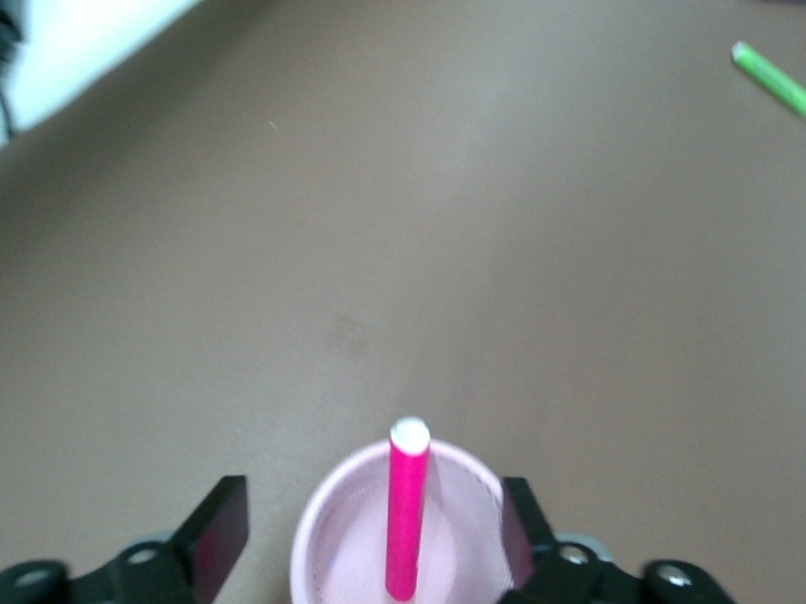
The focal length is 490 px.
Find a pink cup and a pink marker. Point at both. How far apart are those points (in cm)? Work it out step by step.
Pink cup: pixel (309, 542), depth ≈ 19.8 cm
Pink marker: pixel (406, 510), depth ≈ 18.2 cm
Gap across the image ≈ 4.4 cm
Depth gap = 19.8 − 18.2 = 1.6 cm
Distance = √(gap across the image² + depth gap²) = √(4.4² + 1.6²) = 4.7 cm
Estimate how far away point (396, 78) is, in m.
0.408
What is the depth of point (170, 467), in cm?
25.3
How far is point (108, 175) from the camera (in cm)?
32.5
